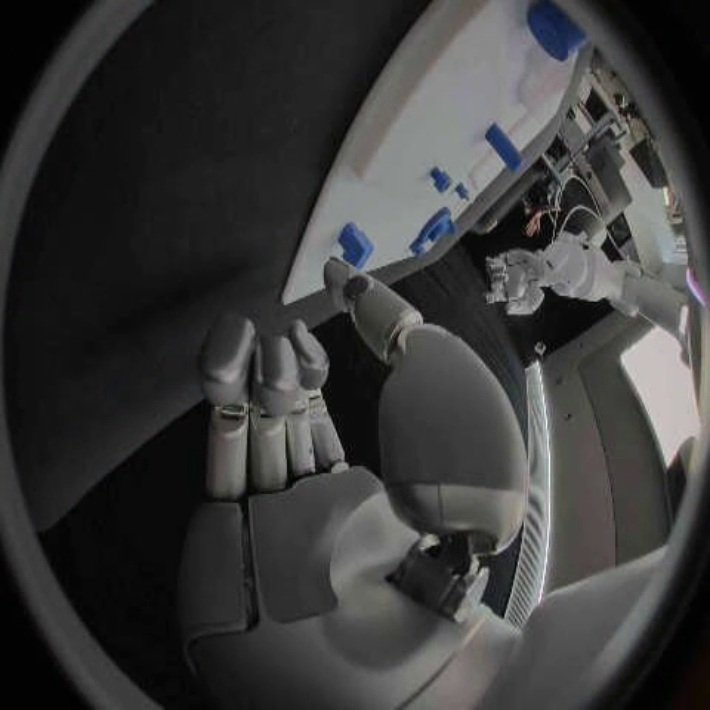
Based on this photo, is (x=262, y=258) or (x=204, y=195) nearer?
(x=204, y=195)

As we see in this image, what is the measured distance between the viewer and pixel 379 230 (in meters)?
0.183

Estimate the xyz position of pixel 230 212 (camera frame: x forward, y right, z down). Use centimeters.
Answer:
(7.7, -5.8, -5.5)

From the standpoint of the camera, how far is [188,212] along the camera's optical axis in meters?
0.060

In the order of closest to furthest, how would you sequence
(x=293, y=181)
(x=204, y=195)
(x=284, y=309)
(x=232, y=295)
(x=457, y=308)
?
(x=204, y=195) < (x=293, y=181) < (x=232, y=295) < (x=284, y=309) < (x=457, y=308)

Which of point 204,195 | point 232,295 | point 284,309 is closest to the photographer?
point 204,195

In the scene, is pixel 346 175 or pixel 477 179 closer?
pixel 346 175

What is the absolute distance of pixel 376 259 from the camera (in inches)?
9.69

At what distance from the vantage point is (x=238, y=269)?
112 mm

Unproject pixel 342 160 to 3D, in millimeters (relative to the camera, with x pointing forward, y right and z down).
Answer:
(89, -4, -84)

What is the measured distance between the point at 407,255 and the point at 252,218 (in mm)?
294

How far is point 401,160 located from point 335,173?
0.041 meters

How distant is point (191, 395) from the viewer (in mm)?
181

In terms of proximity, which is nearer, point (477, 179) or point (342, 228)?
point (342, 228)

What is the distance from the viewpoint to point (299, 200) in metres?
0.103

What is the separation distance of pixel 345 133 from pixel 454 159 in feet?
0.382

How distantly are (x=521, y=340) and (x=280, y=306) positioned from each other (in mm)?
3385

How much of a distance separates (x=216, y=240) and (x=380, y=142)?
3.59 inches

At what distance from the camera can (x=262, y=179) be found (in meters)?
0.076

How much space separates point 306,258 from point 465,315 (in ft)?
5.833

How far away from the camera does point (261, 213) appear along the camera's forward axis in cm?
9.2

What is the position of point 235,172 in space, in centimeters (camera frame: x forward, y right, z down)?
(6.4, -4.9, -6.3)

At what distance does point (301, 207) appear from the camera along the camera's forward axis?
0.108 metres
